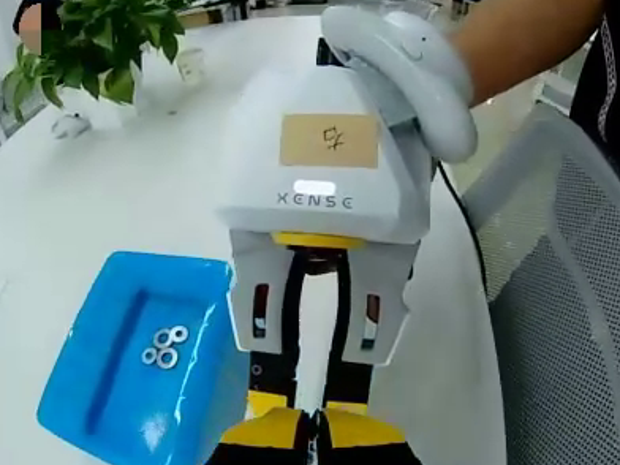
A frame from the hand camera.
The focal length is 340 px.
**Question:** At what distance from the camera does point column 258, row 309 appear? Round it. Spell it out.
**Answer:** six inches

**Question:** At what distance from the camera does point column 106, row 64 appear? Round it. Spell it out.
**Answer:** eighteen inches

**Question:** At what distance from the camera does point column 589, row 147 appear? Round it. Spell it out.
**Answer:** nine inches

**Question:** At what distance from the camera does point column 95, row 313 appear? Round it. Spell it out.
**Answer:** nine inches

